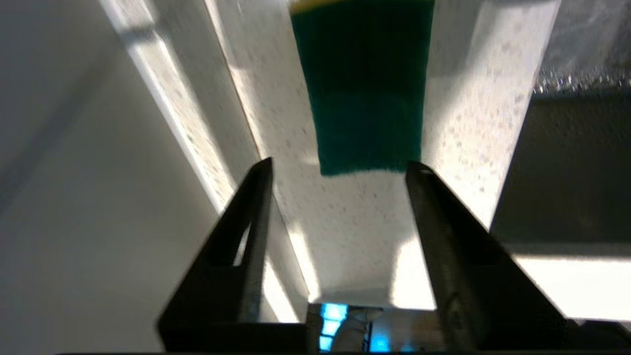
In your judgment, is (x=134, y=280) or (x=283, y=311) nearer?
(x=134, y=280)

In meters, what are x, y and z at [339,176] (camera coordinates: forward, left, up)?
(0.220, -0.016, 0.004)

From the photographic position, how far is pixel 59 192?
0.474ft

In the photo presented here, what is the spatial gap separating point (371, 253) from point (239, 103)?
16.6 cm

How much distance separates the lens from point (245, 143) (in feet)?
0.648

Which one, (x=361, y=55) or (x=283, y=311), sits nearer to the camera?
(x=361, y=55)

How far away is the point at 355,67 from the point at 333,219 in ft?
0.416

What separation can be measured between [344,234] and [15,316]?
19.8 centimetres

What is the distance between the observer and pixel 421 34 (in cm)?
14.6

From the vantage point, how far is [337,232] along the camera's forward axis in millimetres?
263

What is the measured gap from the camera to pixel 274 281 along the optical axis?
0.243m

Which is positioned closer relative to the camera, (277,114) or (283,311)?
(277,114)

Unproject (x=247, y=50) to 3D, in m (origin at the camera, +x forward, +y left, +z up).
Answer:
(0.169, 0.037, 0.069)

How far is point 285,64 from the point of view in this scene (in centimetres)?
17.2

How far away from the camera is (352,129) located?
182 mm

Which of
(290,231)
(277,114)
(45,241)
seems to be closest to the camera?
(45,241)

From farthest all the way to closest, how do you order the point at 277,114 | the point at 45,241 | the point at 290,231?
the point at 290,231 → the point at 277,114 → the point at 45,241

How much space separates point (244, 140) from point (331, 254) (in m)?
0.138

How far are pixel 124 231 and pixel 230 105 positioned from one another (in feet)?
0.302

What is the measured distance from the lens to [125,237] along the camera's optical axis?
0.581ft

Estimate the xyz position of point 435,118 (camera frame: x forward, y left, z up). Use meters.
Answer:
(0.179, -0.067, 0.035)

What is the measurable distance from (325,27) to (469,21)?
66 mm

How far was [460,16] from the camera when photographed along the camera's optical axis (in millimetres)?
145
